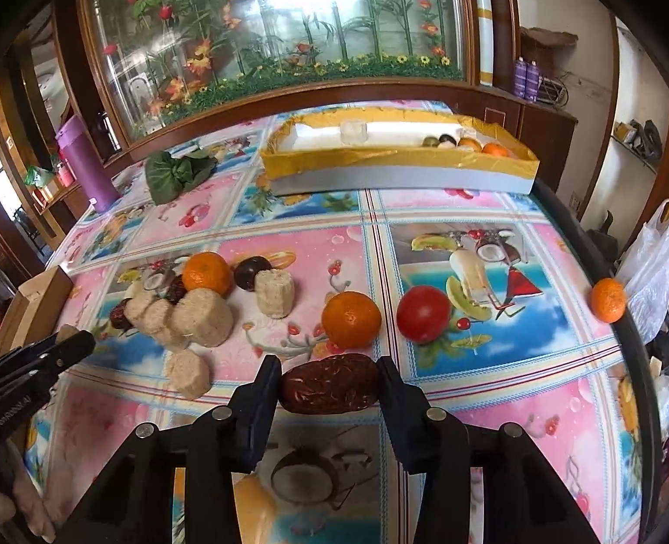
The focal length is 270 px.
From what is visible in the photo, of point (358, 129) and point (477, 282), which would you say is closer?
point (477, 282)

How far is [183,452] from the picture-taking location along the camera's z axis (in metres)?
0.06

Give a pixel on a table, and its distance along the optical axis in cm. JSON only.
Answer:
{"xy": [482, 201], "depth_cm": 22.9}

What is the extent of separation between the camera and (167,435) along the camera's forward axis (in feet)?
0.20

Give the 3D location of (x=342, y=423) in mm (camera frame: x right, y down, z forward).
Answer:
(5, 75, 118)

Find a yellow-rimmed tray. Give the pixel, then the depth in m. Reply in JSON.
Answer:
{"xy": [395, 163], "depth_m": 0.225}

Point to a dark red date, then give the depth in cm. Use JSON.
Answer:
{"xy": [331, 384], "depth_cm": 9.9}

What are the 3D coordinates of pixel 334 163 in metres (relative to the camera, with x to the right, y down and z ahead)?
(0.000, -0.098, 0.228)

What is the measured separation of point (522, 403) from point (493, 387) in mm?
22

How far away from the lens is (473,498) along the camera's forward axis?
0.08 metres

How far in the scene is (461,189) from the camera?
0.804ft

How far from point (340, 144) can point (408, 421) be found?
0.35m

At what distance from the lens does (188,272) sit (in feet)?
0.55

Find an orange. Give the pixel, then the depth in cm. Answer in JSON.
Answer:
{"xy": [351, 319], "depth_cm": 13.0}

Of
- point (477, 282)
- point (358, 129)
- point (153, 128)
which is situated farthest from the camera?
point (153, 128)

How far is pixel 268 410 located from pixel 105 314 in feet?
0.75

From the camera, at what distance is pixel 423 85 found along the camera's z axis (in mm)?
928

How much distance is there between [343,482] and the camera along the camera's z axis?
9.7 centimetres

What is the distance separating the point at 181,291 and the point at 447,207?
0.23m

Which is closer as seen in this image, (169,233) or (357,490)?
(357,490)

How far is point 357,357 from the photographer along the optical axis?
0.362 feet
